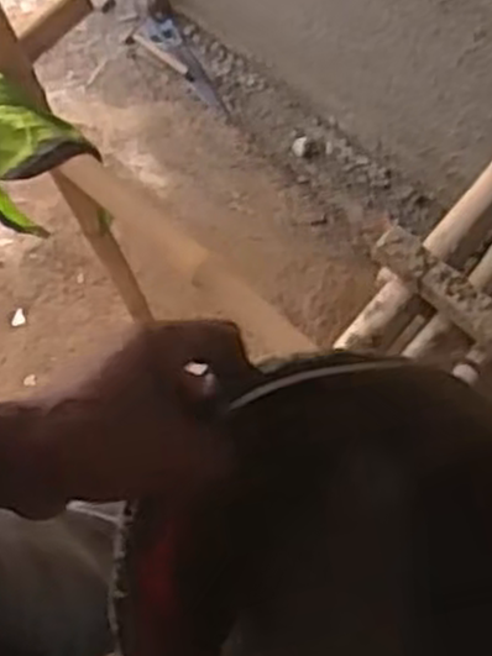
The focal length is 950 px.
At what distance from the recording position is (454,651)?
46.1 cm

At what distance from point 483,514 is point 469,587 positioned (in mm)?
38

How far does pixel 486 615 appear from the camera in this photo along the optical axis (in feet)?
1.517

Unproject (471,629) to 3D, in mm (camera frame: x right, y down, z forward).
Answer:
(114, 152, 462)

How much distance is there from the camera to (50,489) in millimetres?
428

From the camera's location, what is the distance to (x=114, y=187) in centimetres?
155.5

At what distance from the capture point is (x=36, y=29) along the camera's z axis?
1674mm

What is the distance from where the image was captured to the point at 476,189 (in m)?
1.384

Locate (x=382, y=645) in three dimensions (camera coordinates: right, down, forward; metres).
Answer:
(0.070, 0.162, 0.466)

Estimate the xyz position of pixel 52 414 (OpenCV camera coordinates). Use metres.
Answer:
(-0.084, 0.038, 0.413)

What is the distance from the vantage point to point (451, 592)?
0.467 metres

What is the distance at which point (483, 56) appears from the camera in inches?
104.17

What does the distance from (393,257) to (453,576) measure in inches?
35.89

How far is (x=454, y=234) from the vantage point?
1385 mm
